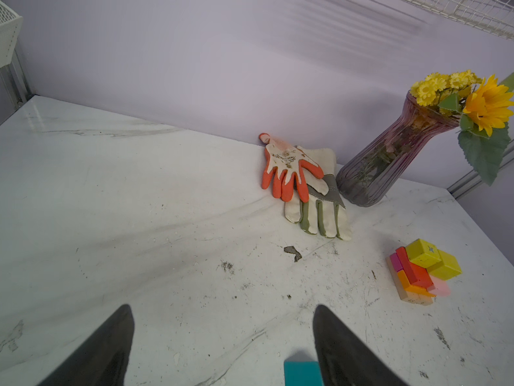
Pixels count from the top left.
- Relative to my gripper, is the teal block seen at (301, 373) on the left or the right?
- It's right for the teal block seen at (301, 373).
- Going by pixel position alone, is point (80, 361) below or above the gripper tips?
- In the photo, point (80, 361) is below the gripper tips.
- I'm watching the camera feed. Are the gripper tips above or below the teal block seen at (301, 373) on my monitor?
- In the image, the gripper tips are above the teal block seen at (301, 373).
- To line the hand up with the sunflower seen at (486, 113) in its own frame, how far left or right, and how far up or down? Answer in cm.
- Aligning the claw with the sunflower seen at (486, 113) in gripper coordinates takes 36.8 cm to the right and 4.2 cm up.
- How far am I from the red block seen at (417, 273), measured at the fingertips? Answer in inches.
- About 16.4 in straight-line.
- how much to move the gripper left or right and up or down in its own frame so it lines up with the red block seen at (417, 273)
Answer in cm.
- Aligning the claw with the red block seen at (417, 273) in the gripper's frame takes 31.6 cm to the right and 18.4 cm down.
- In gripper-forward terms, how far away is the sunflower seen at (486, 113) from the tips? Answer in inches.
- The sunflower seen at (486, 113): 10.0 in.
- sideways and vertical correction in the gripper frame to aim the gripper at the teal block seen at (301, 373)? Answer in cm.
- Move 9.0 cm to the right and 20.0 cm down.
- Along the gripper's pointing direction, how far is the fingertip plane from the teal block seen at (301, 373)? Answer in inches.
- 3.1 in or so.
